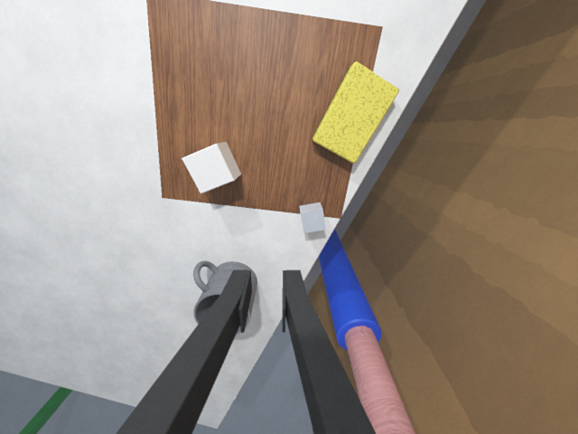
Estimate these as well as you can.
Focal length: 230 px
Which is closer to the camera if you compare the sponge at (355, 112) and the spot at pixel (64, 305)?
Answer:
Checking the sponge at (355, 112) against the spot at pixel (64, 305), the one with less depth is the sponge at (355, 112).
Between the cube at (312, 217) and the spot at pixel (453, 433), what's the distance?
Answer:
The distance from the cube at (312, 217) to the spot at pixel (453, 433) is 41.5 cm.
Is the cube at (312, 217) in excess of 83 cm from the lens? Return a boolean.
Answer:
False
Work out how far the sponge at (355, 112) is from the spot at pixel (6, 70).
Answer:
In the real scene, the sponge at (355, 112) and the spot at pixel (6, 70) are separated by 47.9 cm, point to point.
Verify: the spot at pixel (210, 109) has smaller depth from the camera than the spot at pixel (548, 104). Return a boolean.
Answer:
True
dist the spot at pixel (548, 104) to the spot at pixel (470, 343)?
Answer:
The estimated distance from the spot at pixel (470, 343) to the spot at pixel (548, 104) is 47.3 cm.
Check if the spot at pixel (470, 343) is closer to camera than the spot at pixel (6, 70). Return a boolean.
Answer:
False
